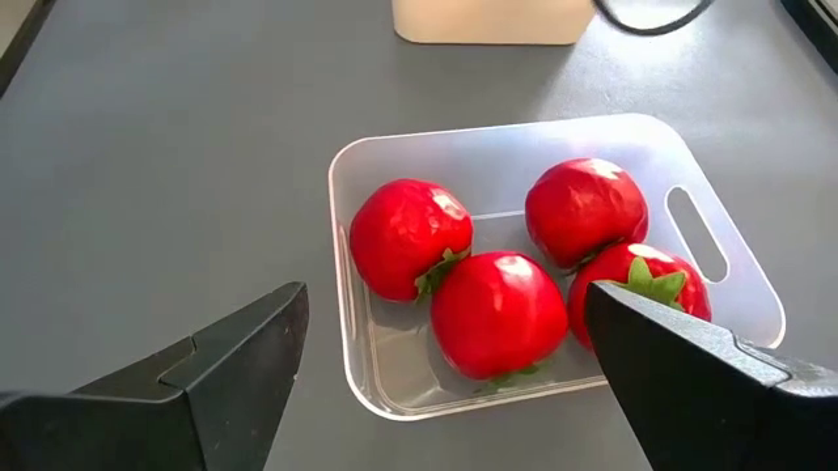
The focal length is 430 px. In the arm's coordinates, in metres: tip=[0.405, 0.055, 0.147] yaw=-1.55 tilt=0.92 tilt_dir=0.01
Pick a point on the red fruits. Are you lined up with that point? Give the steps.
Red fruits: pixel (409, 236)
Going straight down, the gripper lands at: (430, 411)
Offset right in the image ≈ -0.013 m
Offset up in the image ≈ 0.073 m
Image right, in the arm's axes = (cos(yaw), sin(yaw)) = (cos(-1.55), sin(-1.55)) = (0.021, -1.000)
Image up, in the arm's axes = (-sin(yaw), cos(yaw)) = (1.000, 0.021)
Move = offset right · image right + offset up · image up = -0.013 · (0.021, -1.000) + 0.073 · (1.000, 0.021) = (0.073, 0.015) m
Goal = tip + move = (0.405, 0.055) + (0.073, 0.015) = (0.478, 0.070) m
Distance to move = √(0.073² + 0.015²) = 0.075 m
Lined up (within 0.02 m)? 0.075 ≥ 0.02, so no
